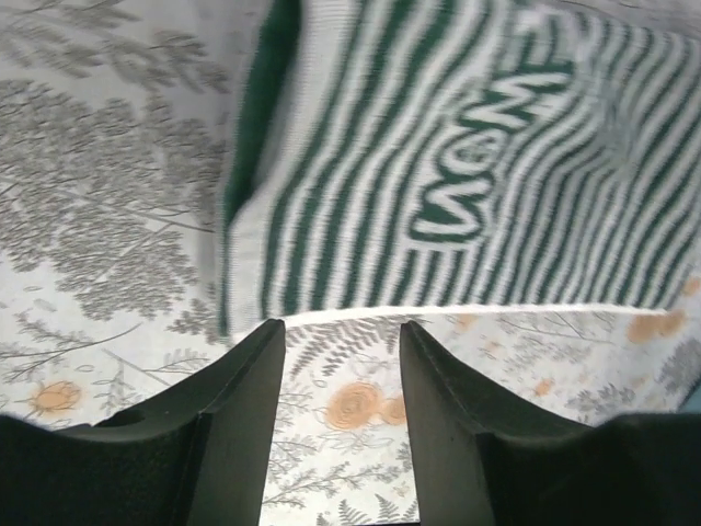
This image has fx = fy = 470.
[INFO] distance from camera to point (210, 272): 23.7 cm
[INFO] camera-to-point (231, 311) distance: 22.7 cm
[INFO] depth of point (508, 380): 37.6 cm
[INFO] distance camera to point (687, 423): 3.4 cm
[INFO] camera-to-point (594, 319) distance: 38.9 cm
[INFO] farther from viewpoint point (150, 483) vs point (179, 221): point (179, 221)
